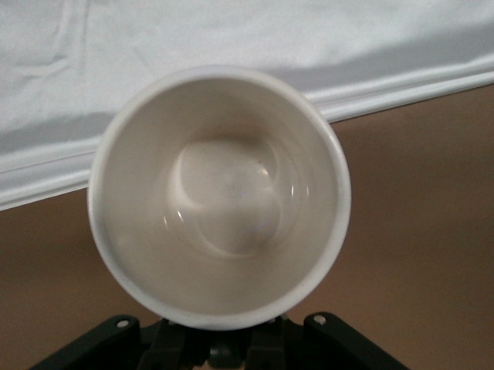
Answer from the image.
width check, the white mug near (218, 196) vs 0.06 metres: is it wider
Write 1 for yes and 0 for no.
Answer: 1
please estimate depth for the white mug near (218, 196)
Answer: around 17.1 centimetres
